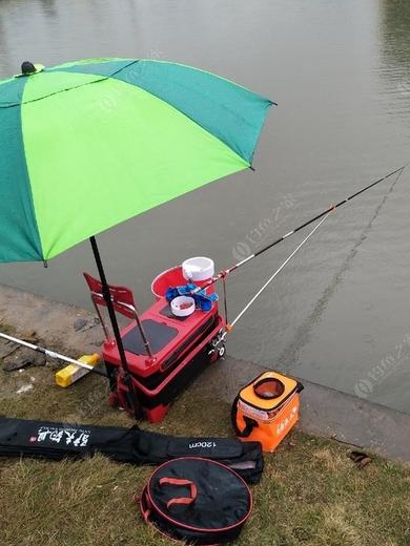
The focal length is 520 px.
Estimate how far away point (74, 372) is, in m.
3.09
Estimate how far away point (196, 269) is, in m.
3.17
